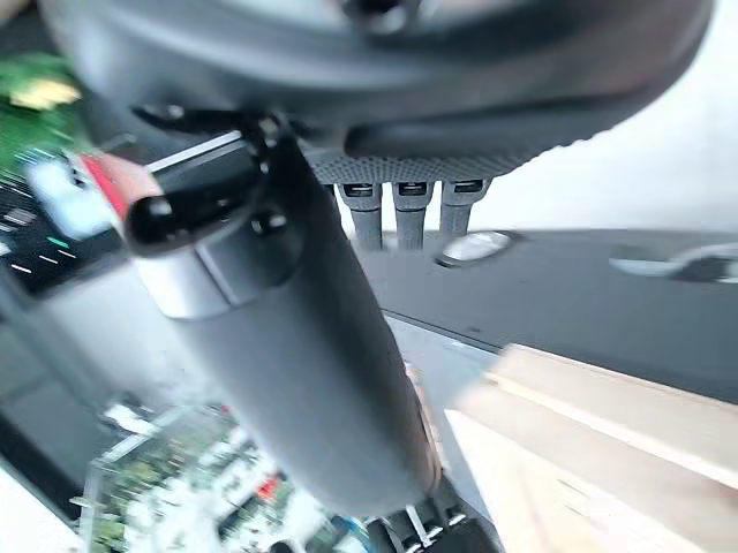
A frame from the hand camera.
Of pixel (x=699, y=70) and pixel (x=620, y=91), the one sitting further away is pixel (x=699, y=70).
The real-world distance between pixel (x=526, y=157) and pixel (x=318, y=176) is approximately 1.7 inches.
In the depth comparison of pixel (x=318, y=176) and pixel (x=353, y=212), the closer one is pixel (x=318, y=176).
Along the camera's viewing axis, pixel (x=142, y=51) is 1.6 inches out.
